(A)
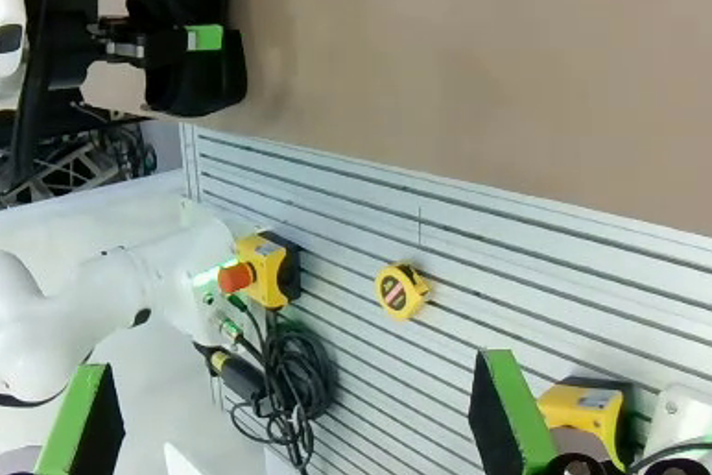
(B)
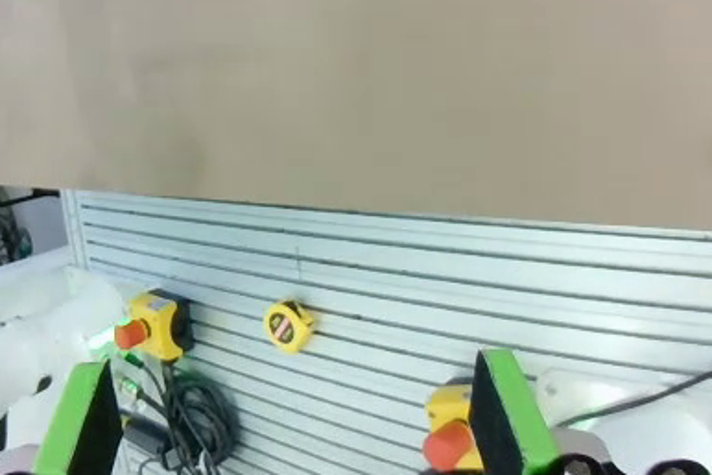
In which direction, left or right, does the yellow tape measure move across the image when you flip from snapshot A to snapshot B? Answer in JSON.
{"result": "left"}

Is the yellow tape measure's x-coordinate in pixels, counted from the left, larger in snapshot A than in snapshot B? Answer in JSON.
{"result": "yes"}

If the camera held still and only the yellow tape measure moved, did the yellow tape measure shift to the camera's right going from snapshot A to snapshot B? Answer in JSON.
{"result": "no"}

